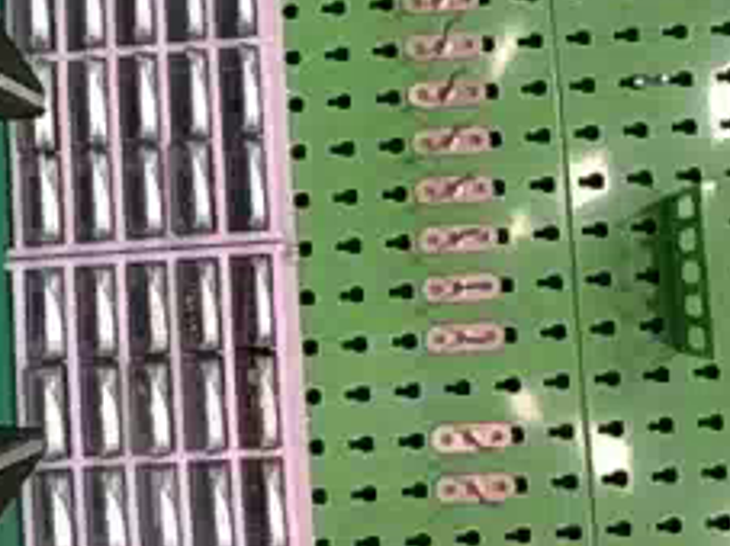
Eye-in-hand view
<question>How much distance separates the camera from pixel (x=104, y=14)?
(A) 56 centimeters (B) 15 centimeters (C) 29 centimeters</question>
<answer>A</answer>
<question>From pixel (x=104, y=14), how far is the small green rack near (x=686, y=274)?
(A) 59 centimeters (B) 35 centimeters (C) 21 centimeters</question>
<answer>A</answer>
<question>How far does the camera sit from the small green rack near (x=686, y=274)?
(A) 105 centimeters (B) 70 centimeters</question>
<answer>B</answer>
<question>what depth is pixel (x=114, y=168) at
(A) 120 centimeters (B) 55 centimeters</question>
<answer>B</answer>
